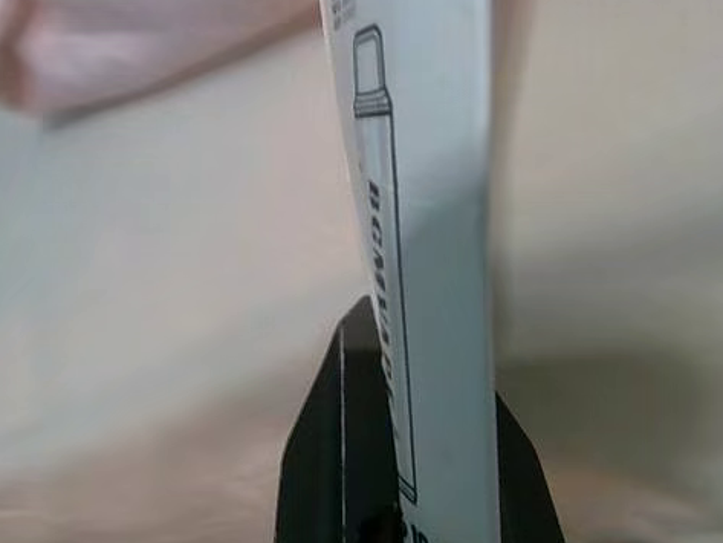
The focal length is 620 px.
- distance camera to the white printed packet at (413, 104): 55 millimetres
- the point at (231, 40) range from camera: 173 millimetres
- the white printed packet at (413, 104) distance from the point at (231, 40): 136 millimetres
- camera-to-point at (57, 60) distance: 213 millimetres
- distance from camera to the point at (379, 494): 69 millimetres
